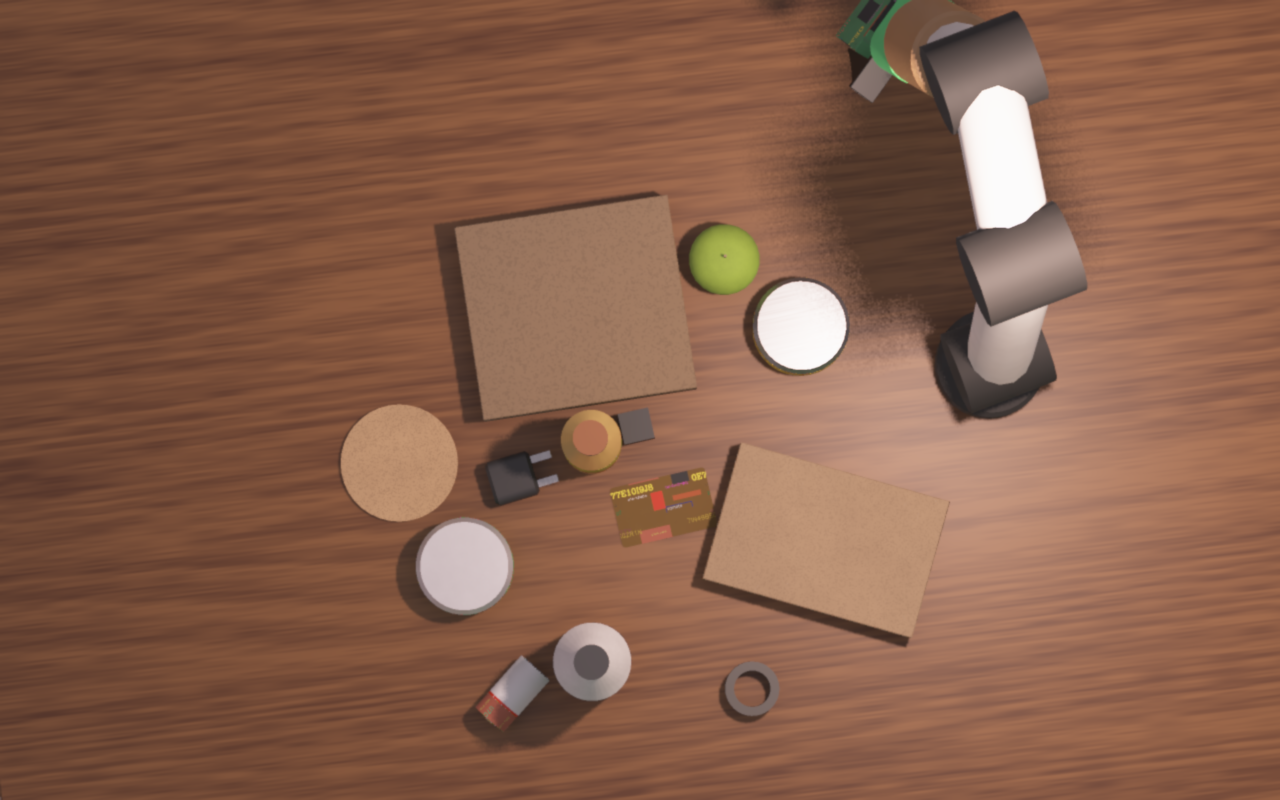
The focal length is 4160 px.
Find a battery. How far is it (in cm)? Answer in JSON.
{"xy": [512, 693], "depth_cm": 363.3}
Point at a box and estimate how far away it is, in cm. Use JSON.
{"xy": [575, 308], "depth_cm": 364.9}
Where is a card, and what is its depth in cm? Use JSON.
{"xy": [663, 507], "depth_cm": 367.4}
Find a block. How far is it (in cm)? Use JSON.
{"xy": [636, 426], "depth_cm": 365.1}
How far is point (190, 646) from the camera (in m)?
3.67
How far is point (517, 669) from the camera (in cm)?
363.8
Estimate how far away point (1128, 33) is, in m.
3.70
